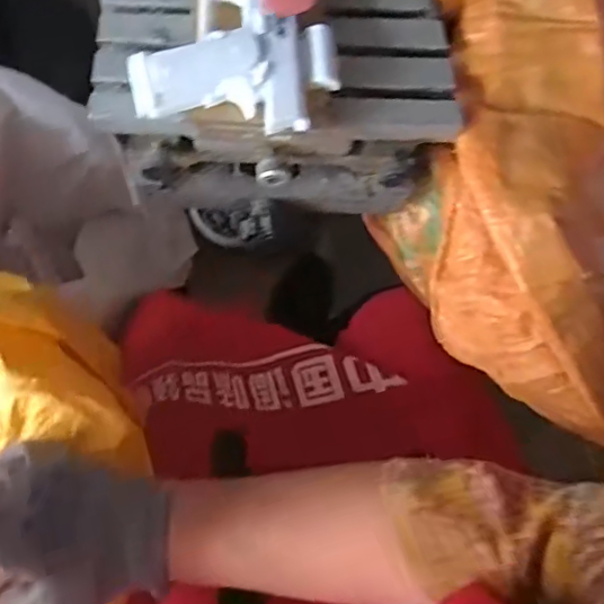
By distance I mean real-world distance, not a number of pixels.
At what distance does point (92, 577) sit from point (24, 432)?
4.47 inches

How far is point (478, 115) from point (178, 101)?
0.638 feet

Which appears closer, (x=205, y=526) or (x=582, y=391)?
(x=205, y=526)

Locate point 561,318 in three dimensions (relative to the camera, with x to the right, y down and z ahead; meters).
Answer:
(0.142, 0.003, 0.408)

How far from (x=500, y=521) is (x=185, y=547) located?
161 millimetres

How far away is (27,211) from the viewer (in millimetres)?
850

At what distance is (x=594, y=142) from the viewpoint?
0.442 metres

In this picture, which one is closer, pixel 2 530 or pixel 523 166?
pixel 2 530

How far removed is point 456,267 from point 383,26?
6.76 inches

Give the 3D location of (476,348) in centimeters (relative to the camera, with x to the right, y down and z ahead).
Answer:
(10.4, 2.4, 44.3)

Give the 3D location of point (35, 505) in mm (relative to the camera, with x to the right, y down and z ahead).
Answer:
(-153, 113, 367)

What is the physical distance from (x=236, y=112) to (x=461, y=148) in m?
0.146

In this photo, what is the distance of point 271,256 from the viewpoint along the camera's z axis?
1141mm

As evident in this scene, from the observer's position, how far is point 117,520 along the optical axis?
375 millimetres

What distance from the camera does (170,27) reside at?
40.6 centimetres

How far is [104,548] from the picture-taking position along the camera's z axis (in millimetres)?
371

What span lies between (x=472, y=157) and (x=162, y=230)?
482 mm

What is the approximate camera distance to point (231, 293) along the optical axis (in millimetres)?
1149

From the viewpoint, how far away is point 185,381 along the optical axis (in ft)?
1.924

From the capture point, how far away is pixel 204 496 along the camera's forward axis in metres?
0.385
